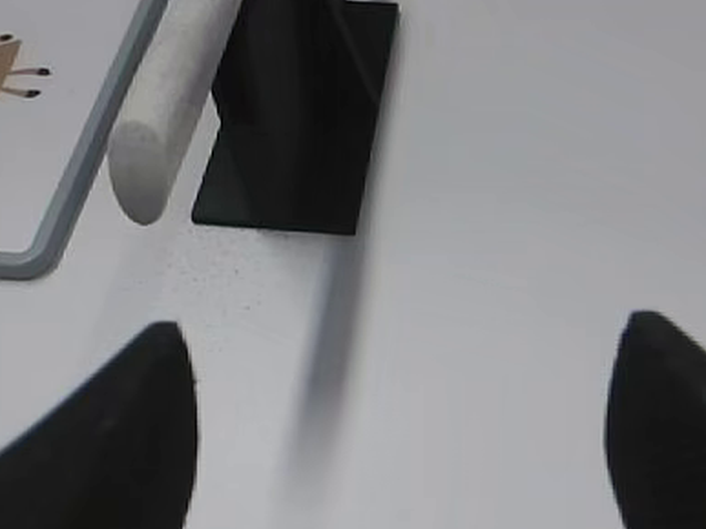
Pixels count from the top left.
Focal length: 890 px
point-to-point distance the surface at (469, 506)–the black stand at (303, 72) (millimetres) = 198
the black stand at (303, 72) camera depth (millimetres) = 400
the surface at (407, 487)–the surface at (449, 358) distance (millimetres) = 56
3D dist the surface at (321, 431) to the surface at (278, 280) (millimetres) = 75
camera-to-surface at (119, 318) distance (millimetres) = 400
